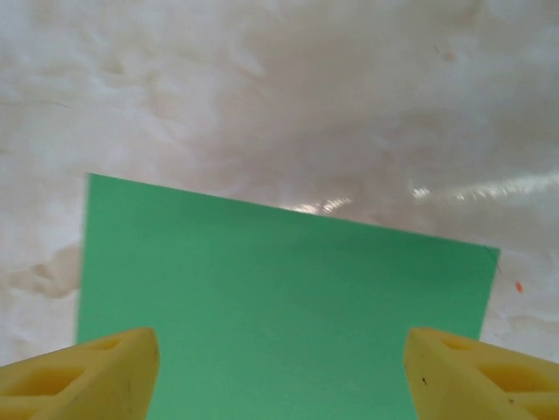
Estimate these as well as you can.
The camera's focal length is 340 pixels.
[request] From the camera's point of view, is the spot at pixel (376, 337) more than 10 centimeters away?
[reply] yes
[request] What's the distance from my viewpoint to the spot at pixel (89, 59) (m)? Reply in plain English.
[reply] Measured from the camera, the spot at pixel (89, 59) is 0.166 meters away.
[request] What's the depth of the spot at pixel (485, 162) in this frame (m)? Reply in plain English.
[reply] The spot at pixel (485, 162) has a depth from the camera of 0.129 meters.
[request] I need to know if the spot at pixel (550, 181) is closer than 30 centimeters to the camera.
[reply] yes
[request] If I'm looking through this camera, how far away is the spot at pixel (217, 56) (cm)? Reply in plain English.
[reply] Seen from the camera, the spot at pixel (217, 56) lies at a depth of 15.0 centimeters.
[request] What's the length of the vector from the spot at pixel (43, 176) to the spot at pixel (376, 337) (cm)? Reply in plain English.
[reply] distance from the spot at pixel (43, 176) to the spot at pixel (376, 337) is roughly 18.4 centimeters
